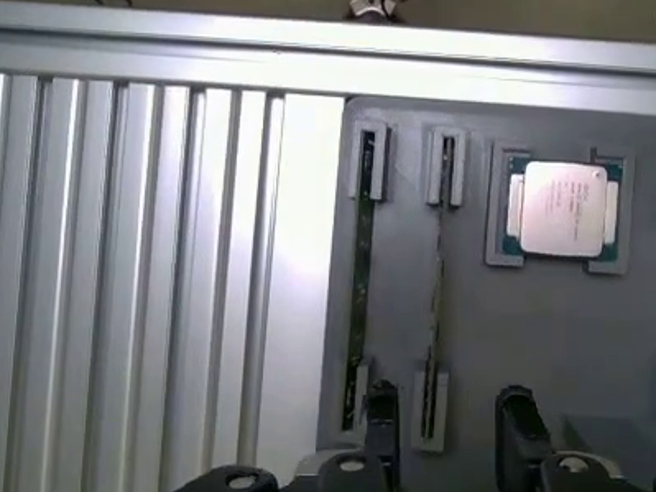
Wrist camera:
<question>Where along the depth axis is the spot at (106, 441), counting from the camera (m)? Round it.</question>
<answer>0.34</answer>
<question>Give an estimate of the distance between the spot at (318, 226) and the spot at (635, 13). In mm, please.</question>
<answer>1021</answer>
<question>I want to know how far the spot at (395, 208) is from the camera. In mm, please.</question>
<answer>309</answer>
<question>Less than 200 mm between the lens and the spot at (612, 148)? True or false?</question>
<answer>false</answer>
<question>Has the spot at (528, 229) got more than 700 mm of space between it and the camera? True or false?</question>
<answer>false</answer>
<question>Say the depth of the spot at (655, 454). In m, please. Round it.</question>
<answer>0.29</answer>
